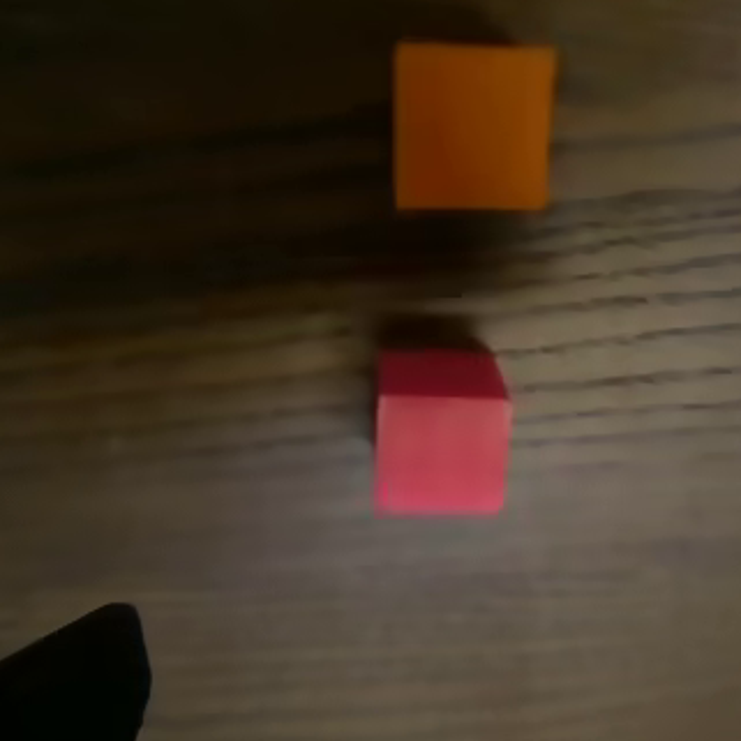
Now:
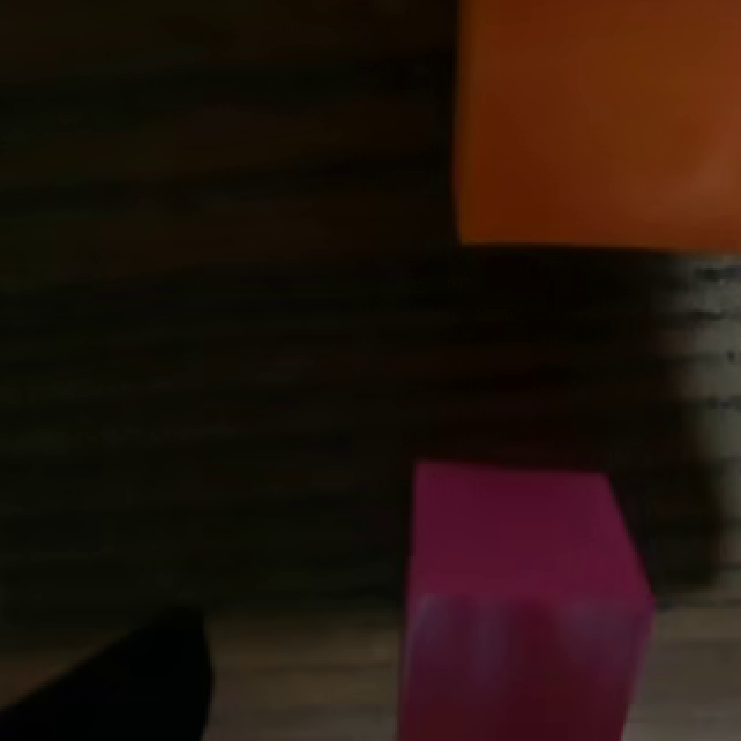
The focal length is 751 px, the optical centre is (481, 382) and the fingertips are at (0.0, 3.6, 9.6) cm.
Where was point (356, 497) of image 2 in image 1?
[343, 369]
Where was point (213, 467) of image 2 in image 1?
[258, 353]
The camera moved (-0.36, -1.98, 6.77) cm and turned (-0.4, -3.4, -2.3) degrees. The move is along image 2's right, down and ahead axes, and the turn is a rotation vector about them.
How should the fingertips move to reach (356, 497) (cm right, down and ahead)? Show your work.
In image 1: (343, 369)
Lens distortion: small
Corrected for the turn = (343, 369) rotated by (0.4, 3.4, 2.3) degrees = (389, 359)
Disparity in y = 359 - 497 = -138 px
Pixels from centre = 359 - 382 = -23 px
Depth = (focal length × move down - pixels from centre × move ahead) / disparity = (751 × (-1.98) - (-23) × 6.77) / (-138) = (-1486.98 - (-155.71)) / (-138) = -1331.27 / (-138) = 9.6 cm
Right of the camera = (x - centre x) × depth / focal length = (356 - 481) × 9.6 / 751 = -1.6 cm
Down from the camera = (y - centre y) × depth / focal length = (497 - 382) × 9.6 / 751 = 1.5 cm
From the fingertips = (right, down, depth) - fingertips = (-1.6, 1.5, 9.6) - (0.0, 3.6, 9.6) = (-1.6, -2.1, 0.0) cm
Between the fingers? no
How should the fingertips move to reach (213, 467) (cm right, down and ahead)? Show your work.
In image 1: (258, 353)
Lens distortion: small
Corrected for the turn = (258, 353) rotated by (0.4, 3.4, 2.3) degrees = (307, 340)
Disparity in y = 340 - 467 = -127 px
Pixels from centre = 340 - 382 = -42 px
Depth = (focal length × move down - pixels from centre × move ahead) / disparity = (751 × (-1.98) - (-42) × 6.77) / (-127) = (-1486.98 - (-284.34)) / (-127) = -1202.64 / (-127) = 9.5 cm
Right of the camera = (x - centre x) × depth / focal length = (213 - 481) × 9.5 / 751 = -3.4 cm
Down from the camera = (y - centre y) × depth / focal length = (467 - 382) × 9.5 / 751 = 1.1 cm
From the fingertips = (right, down, depth) - fingertips = (-3.4, 1.1, 9.5) - (0.0, 3.6, 9.6) = (-3.4, -2.5, -0.1) cm
Between the fingers? no
